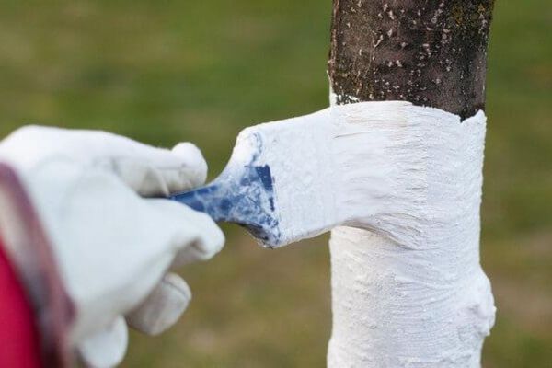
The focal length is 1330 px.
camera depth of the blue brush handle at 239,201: 742 millimetres
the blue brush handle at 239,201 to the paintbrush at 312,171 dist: 58 millimetres
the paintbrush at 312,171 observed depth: 779 millimetres
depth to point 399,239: 824 millimetres
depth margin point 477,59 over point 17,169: 184 millimetres
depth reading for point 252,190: 748 millimetres
